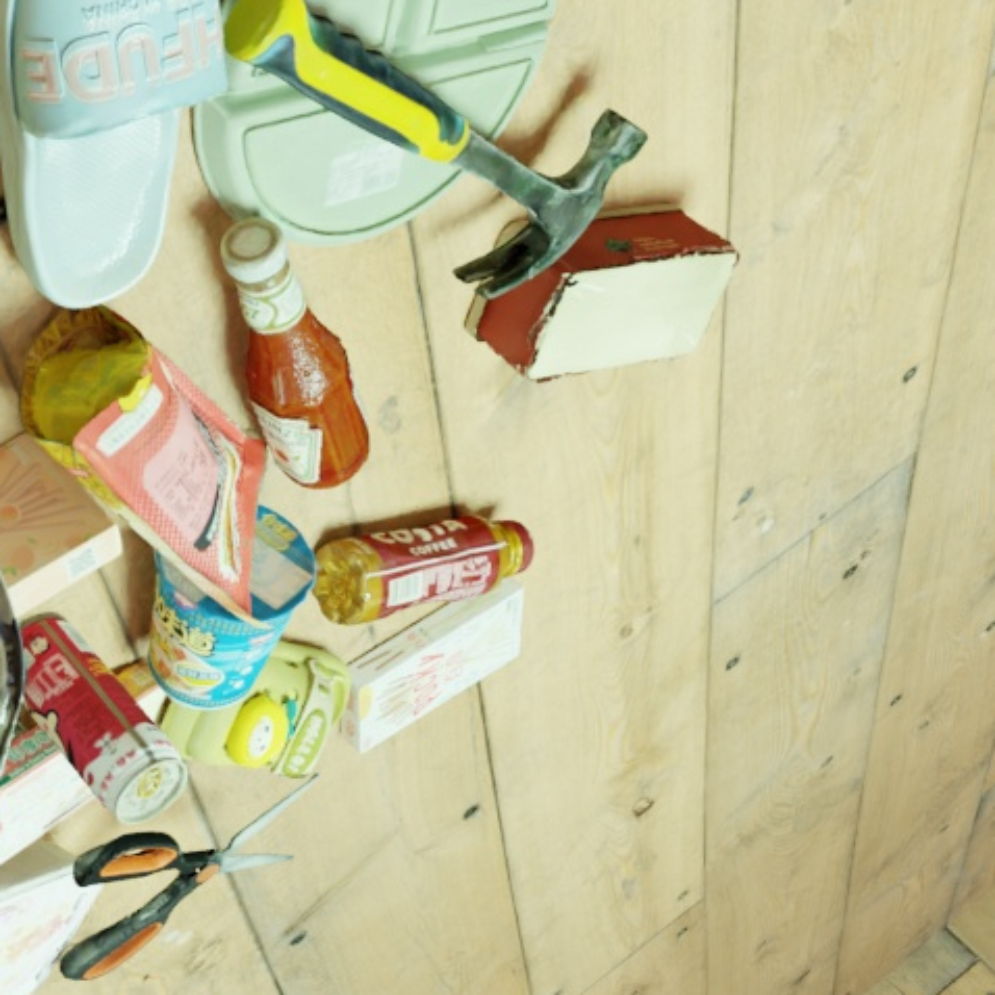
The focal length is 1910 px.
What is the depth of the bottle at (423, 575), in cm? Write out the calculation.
Opposite edges: (312, 589), (535, 547)
True size ≈ 15.5 cm
Apparent size = √((535 − 312)² + (589 − 547)²) = 227 px
Depth = focal length × true size ÷ apparent size = 1910 × 15.5 ÷ 227 = 130.4 cm
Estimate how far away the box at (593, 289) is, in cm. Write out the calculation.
Opposite edges: (467, 315), (733, 271)
True size ≈ 17.1 cm
Apparent size = √((733 − 467)² + (315 − 271)²) = 270 px
Depth = focal length × true size ÷ apparent size = 1910 × 17.1 ÷ 270 = 121.0 cm
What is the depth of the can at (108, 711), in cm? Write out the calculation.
Opposite edges: (21, 625), (164, 810)
True size ≈ 13.7 cm
Apparent size = √((164 − 21)² + (810 − 625)²) = 234 px
Depth = focal length × true size ÷ apparent size = 1910 × 13.7 ÷ 234 = 111.8 cm
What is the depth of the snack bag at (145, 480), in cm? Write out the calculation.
Opposite edges: (30, 348), (254, 552)
True size ≈ 16.4 cm
Apparent size = √((254 − 30)² + (552 − 348)²) = 303 px
Depth = focal length × true size ÷ apparent size = 1910 × 16.4 ÷ 303 = 103.4 cm
